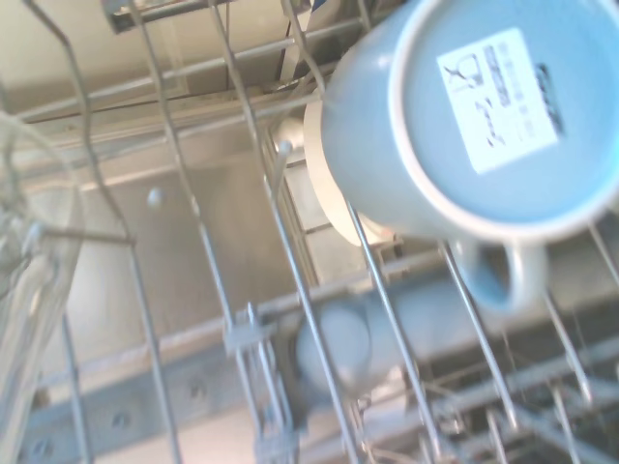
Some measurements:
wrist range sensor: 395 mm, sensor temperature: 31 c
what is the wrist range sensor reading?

the wrist range sensor reads 395 mm.

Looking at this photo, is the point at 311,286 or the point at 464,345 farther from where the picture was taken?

the point at 311,286

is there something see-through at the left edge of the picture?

yes, something clear like glass

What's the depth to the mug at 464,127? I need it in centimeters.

around 16.4 cm

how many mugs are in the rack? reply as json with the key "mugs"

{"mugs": 1}

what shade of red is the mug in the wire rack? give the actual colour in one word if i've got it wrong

blue

